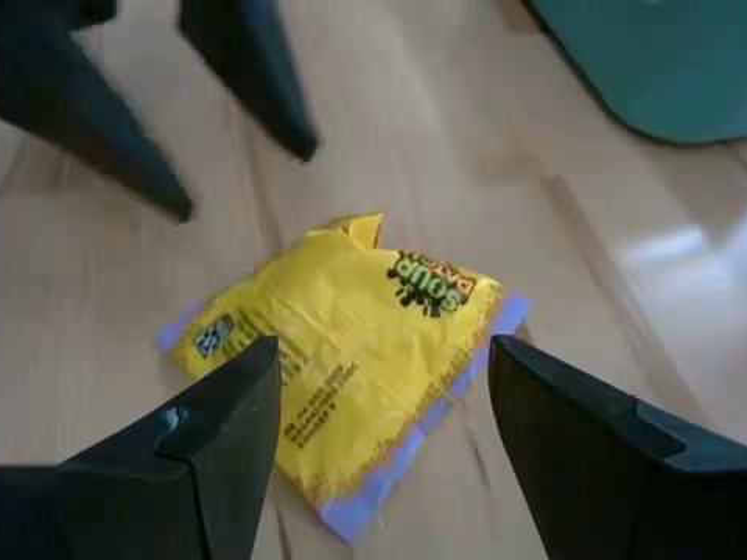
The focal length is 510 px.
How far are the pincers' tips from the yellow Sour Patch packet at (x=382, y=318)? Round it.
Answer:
The fingertips are 3 centimetres from the yellow Sour Patch packet at (x=382, y=318).
